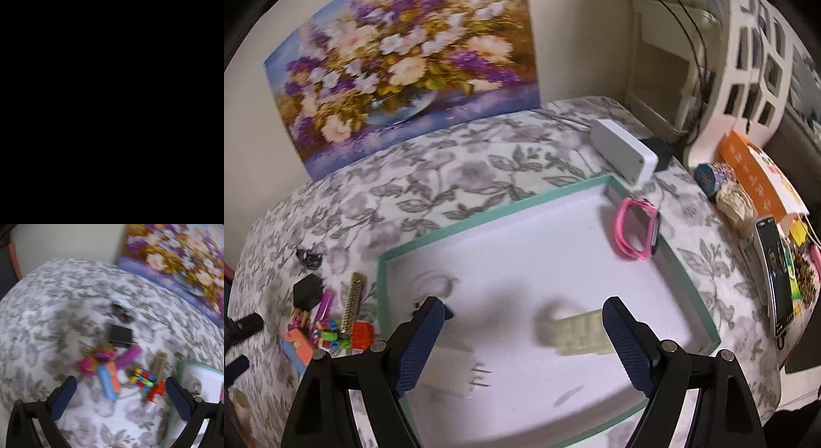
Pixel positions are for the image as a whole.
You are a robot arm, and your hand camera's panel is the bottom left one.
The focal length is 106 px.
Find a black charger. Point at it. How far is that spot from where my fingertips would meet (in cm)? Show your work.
Where the fingertips would meet: at (119, 372), depth ≈ 13.1 cm
Black charger: at (121, 335), depth ≈ 22.0 cm
Forward = object depth - fingertip depth = 22.0 - 13.1 = 8.9 cm
Right of the fingertips ≈ 0.3 cm
Down from the fingertips ≈ -5.5 cm
Total distance = sqrt(forward^2 + right^2 + down^2) = sqrt(8.9^2 + 0.3^2 + (-5.5)^2) = 10.5 cm
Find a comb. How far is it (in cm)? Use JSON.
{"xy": [159, 364], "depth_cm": 21.9}
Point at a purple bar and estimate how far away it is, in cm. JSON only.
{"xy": [128, 357], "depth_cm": 22.3}
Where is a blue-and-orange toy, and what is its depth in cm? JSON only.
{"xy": [110, 382], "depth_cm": 16.4}
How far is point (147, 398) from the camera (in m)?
0.20
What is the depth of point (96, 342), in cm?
23.4
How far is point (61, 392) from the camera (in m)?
0.07
